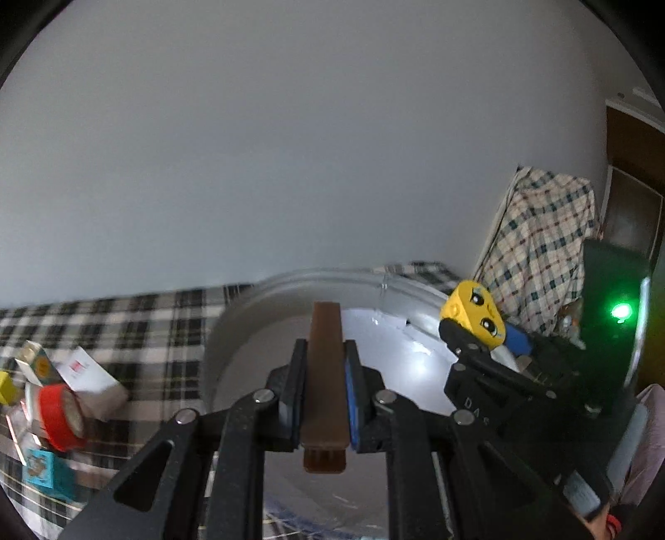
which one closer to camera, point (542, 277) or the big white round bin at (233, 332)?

the big white round bin at (233, 332)

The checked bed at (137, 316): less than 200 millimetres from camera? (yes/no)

no

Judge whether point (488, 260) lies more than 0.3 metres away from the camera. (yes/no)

yes

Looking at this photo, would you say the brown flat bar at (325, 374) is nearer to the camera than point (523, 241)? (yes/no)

yes

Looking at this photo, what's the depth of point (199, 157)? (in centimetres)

about 25.3 centimetres

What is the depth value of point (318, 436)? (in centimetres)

about 7.5 centimetres

